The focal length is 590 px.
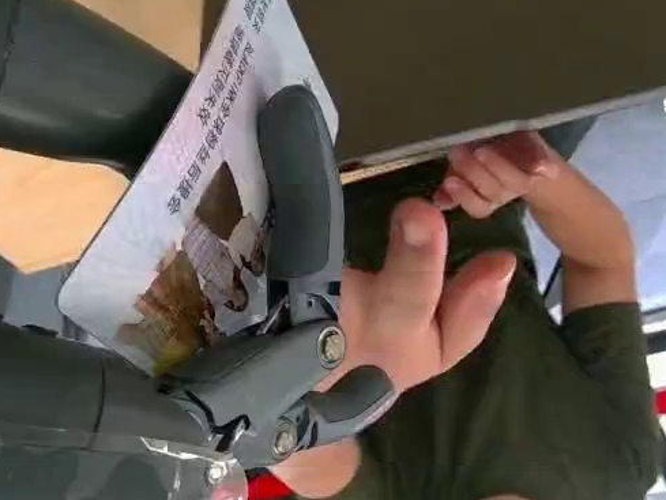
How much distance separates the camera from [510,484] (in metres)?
0.67

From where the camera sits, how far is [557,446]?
2.267ft

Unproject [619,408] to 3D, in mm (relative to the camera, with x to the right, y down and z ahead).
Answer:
(332, 184, 718)

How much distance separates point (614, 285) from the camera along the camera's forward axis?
76.0 centimetres

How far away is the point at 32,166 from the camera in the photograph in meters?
0.55

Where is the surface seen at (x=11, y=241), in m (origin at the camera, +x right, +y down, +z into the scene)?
(-0.360, -0.009, 0.632)

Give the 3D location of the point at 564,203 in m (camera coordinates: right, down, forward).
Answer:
(0.260, -0.053, 0.685)

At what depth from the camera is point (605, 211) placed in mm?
718

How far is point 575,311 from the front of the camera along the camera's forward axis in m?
0.77

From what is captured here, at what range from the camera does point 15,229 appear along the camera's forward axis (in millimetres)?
616

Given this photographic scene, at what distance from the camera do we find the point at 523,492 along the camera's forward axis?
0.67 m

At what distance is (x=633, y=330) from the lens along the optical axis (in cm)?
74.9
